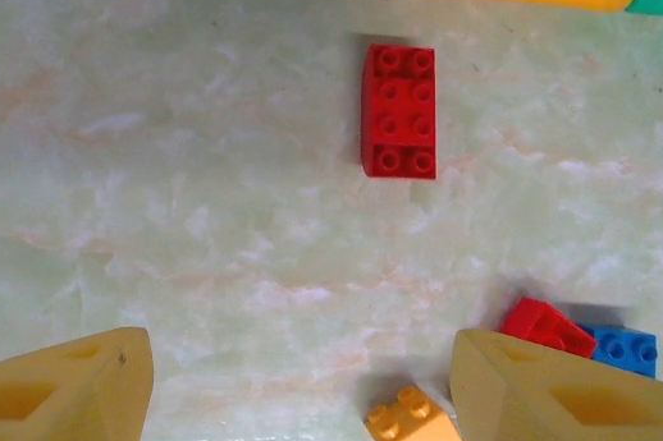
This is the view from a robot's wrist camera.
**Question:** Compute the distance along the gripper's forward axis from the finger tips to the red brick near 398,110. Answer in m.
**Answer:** 0.149 m along the approach axis.

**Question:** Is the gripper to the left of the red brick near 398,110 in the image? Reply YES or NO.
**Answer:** YES

